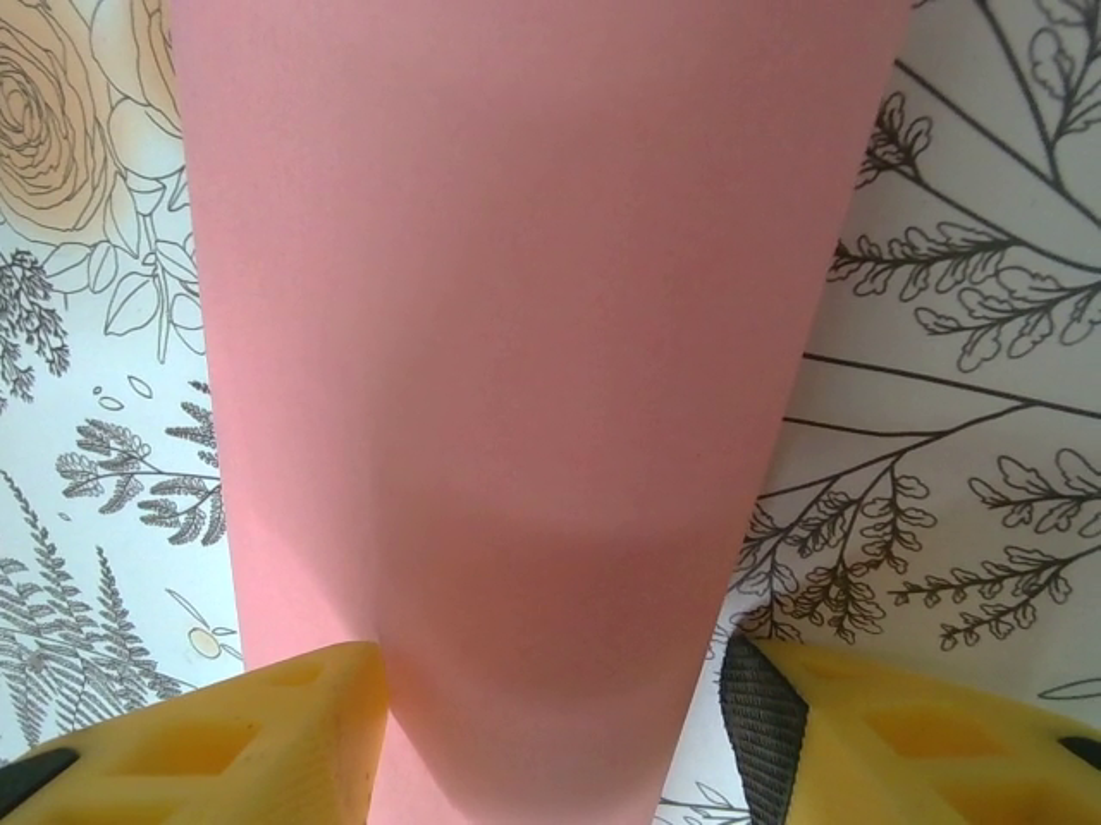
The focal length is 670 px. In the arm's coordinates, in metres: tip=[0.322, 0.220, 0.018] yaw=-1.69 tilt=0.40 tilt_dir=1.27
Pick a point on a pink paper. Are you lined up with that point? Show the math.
Pink paper: at (518, 239)
Going straight down, the gripper lands at: (564, 667)
Offset right in the image: about -0.004 m
Offset up in the image: about 0.058 m
Image right, in the arm's axes = (cos(yaw), sin(yaw)) = (cos(-1.69), sin(-1.69)) = (-0.119, -0.993)
Image up, in the arm's axes = (-sin(yaw), cos(yaw)) = (0.993, -0.119)
Move = offset right * image right + offset up * image up = -0.004 * (-0.119, -0.993) + 0.058 * (0.993, -0.119) = (0.058, -0.003) m
New position = tip + move = (0.322, 0.220) + (0.058, -0.003) = (0.380, 0.217) m
Length of the move = sqrt(0.058^2 + (-0.003)^2) = 0.058 m
Lined up (within 0.02 m)? 0.058 >= 0.02, so no
